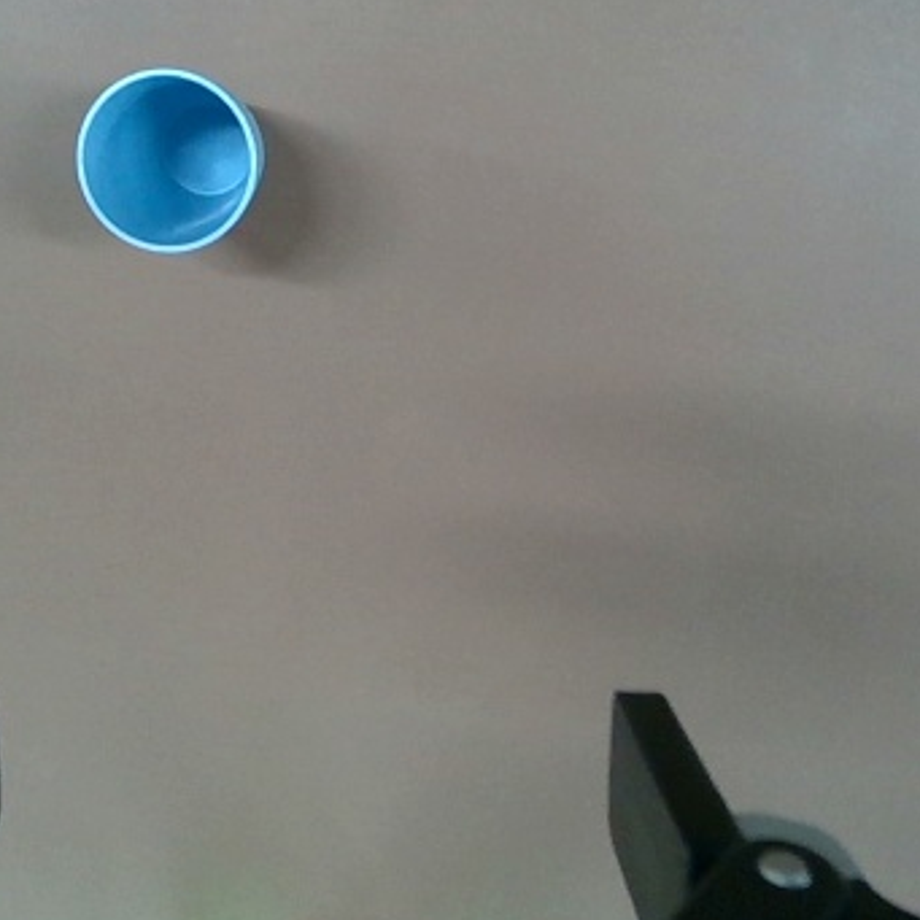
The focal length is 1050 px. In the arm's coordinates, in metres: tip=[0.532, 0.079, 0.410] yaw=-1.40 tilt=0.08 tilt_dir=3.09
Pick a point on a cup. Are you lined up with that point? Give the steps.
Cup: pixel (168, 152)
Where the gripper would land: (368, 296)
Error right in the picture ≈ -0.103 m
Error up in the picture ≈ 0.077 m
Picture right, in the arm's axes = (cos(yaw), sin(yaw)) = (cos(-1.40), sin(-1.40)) = (0.170, -0.985)
Picture up, in the arm's axes = (-sin(yaw), cos(yaw)) = (0.985, 0.170)
Move = error right · picture right + error up · picture up = -0.103 · (0.170, -0.985) + 0.077 · (0.985, 0.170) = (0.058, 0.115) m
Goal = tip + move = (0.532, 0.079) + (0.058, 0.115) = (0.590, 0.194) m
Length of the move = √(0.058² + 0.115²) = 0.129 m
Lined up (within 0.02 m)? 0.129 ≥ 0.02, so no
